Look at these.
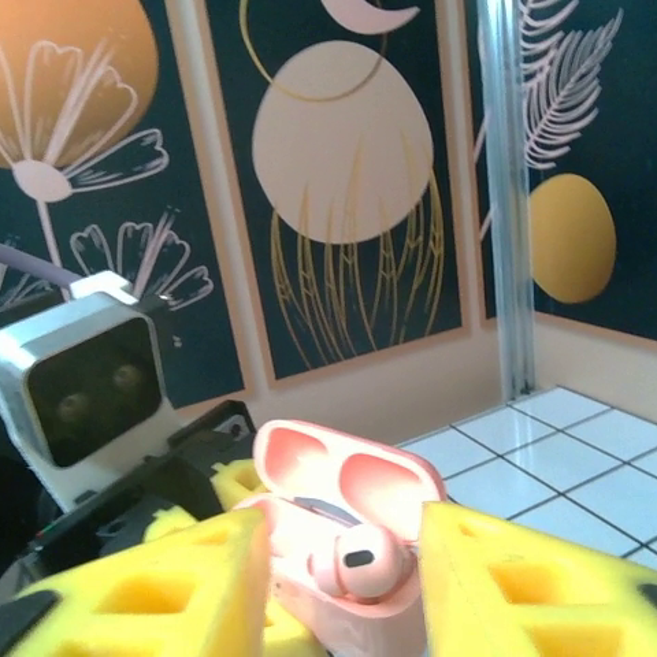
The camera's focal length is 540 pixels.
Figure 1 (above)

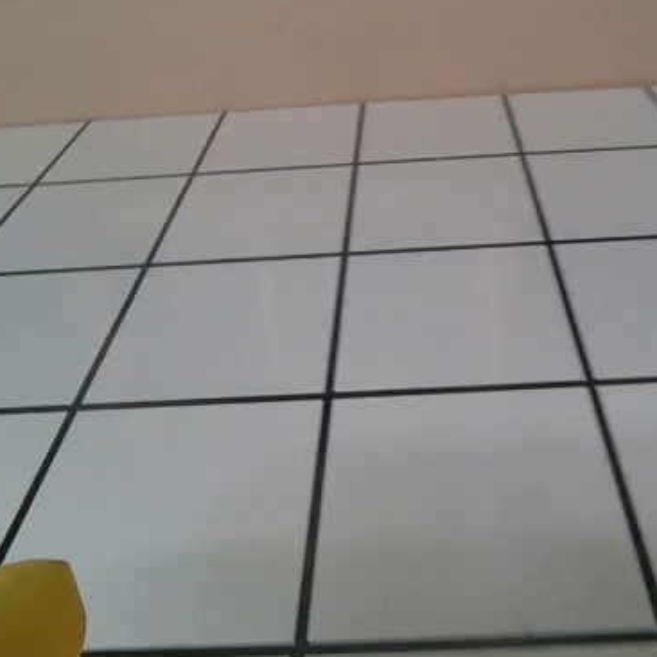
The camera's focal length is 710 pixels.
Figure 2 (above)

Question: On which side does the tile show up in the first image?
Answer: right

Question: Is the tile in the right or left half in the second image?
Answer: left

